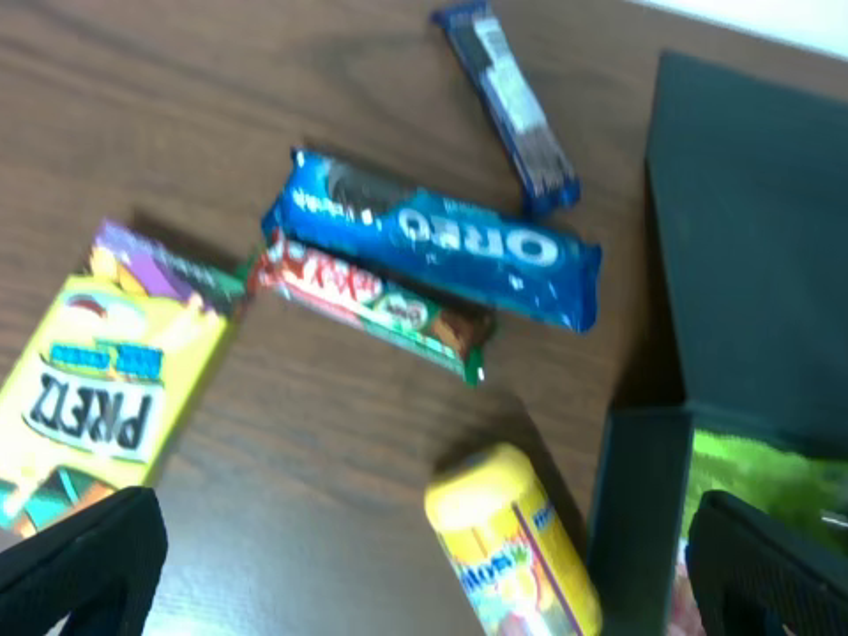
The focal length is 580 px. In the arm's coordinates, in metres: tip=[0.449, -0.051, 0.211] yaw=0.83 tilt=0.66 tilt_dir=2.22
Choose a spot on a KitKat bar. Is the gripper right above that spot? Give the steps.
KitKat bar: pixel (442, 333)
Going straight down, the gripper lands at: (361, 458)
Gap right in the picture ≈ 0.039 m
Gap up in the picture ≈ 0.067 m
Picture right, in the arm's axes = (cos(yaw), sin(yaw)) = (cos(0.83), sin(0.83)) = (0.675, 0.738)
Picture up, in the arm's axes = (-sin(yaw), cos(yaw)) = (-0.738, 0.675)
Move = gap right * picture right + gap up * picture up = 0.039 * (0.675, 0.738) + 0.067 * (-0.738, 0.675) = (-0.023, 0.074) m
Goal = tip + move = (0.449, -0.051) + (-0.023, 0.074) = (0.426, 0.023) m
Length of the move = sqrt((-0.023)^2 + 0.074^2) = 0.077 m
Lined up (within 0.02 m)? 0.077 >= 0.02, so no
